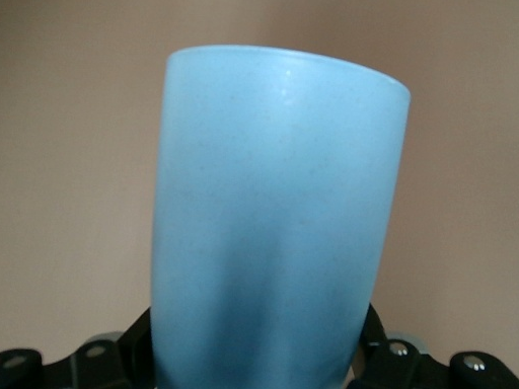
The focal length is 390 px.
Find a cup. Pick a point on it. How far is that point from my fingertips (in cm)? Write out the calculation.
Where the fingertips would meet: at (264, 304), depth ~ 16.4 cm
Cup: at (275, 213), depth ~ 9.0 cm
Ahead = object depth - fingertip depth = 9.0 - 16.4 = -7.4 cm
Right of the fingertips ~ 0.7 cm
Down from the fingertips ~ -4.9 cm
Distance = sqrt(ahead**2 + right**2 + down**2) = sqrt((-7.4)**2 + 0.7**2 + (-4.9)**2) = 8.9 cm
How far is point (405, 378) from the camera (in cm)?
9.8
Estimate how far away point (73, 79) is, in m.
0.417
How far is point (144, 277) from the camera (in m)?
0.388
